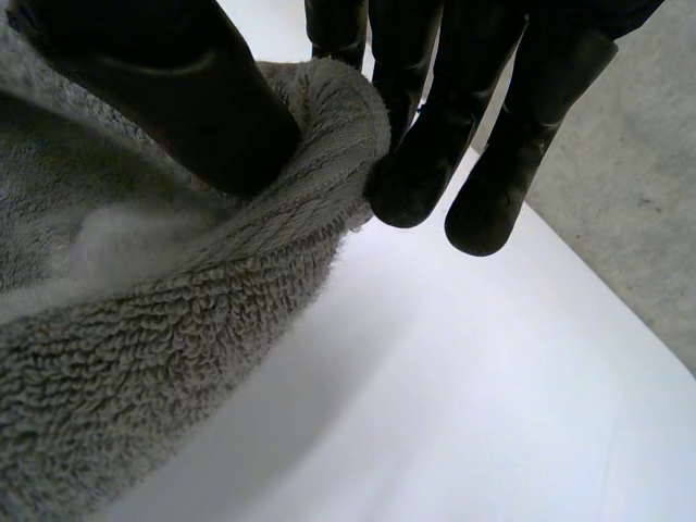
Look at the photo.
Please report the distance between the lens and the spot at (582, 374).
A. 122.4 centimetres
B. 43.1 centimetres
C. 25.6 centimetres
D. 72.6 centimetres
B.
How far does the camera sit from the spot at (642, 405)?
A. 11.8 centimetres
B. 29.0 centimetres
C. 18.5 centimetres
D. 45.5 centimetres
D.
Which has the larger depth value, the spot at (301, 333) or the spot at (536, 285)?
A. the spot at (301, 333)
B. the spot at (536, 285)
B.
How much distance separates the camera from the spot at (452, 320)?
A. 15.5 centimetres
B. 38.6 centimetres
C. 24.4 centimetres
B.
